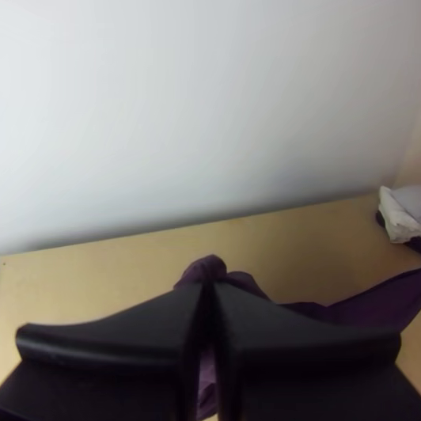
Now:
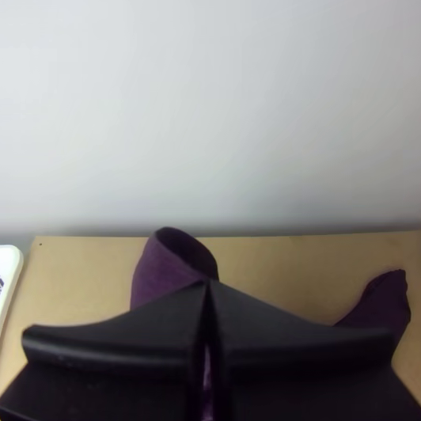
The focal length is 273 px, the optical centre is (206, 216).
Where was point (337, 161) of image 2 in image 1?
[268, 143]
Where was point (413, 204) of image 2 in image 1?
[355, 172]
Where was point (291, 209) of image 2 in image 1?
[230, 194]
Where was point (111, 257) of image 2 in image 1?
[67, 266]
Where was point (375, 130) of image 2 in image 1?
[303, 108]
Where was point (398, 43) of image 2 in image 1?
[320, 22]
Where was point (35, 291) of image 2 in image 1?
[7, 308]
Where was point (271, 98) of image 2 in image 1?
[193, 95]
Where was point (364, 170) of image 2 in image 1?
[297, 147]
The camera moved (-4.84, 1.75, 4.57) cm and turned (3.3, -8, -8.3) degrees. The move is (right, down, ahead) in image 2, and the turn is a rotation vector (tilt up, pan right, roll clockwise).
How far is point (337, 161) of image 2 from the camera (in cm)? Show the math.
Match in image 1: (268, 143)
Lens distortion: too large to triangulate
Depth by eye ≈ 62.2 cm
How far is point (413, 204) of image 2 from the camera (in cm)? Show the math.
Match in image 1: (355, 172)
Lens distortion: too large to triangulate
Depth by eye ≈ 74.0 cm
